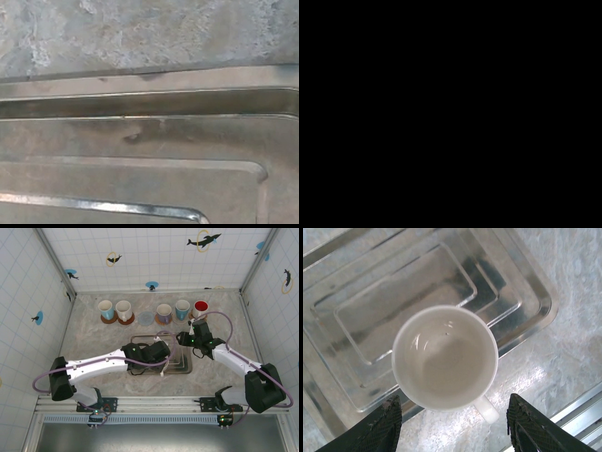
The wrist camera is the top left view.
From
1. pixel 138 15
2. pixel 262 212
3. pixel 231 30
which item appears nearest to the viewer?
pixel 262 212

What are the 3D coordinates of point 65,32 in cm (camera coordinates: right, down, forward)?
(-4.9, -4.6, 25.4)

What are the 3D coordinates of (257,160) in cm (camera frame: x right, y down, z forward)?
(4.6, 2.1, 19.3)

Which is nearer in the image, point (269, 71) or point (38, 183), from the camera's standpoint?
point (269, 71)

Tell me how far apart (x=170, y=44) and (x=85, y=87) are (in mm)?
49

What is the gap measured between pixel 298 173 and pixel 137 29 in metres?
0.11

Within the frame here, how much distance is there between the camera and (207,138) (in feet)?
0.67

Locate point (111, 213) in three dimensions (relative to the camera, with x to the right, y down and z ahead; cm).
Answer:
(-1.9, 5.0, 21.1)

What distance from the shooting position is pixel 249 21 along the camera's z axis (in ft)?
0.70

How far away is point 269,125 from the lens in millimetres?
195

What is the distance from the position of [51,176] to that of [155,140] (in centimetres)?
6.1

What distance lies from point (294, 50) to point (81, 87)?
10.4 centimetres

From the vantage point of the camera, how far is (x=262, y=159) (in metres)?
0.19

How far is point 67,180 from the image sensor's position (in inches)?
8.87

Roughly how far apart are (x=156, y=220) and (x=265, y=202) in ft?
0.16

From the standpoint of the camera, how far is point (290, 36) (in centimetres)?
20.4

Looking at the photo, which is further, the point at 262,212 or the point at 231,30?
the point at 231,30

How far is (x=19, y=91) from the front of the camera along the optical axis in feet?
0.80

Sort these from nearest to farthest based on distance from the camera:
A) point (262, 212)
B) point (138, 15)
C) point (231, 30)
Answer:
point (262, 212)
point (231, 30)
point (138, 15)

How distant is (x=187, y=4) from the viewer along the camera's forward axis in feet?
0.75

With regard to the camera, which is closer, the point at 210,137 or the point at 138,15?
the point at 210,137

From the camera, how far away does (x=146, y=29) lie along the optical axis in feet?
0.77

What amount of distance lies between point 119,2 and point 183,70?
59 millimetres
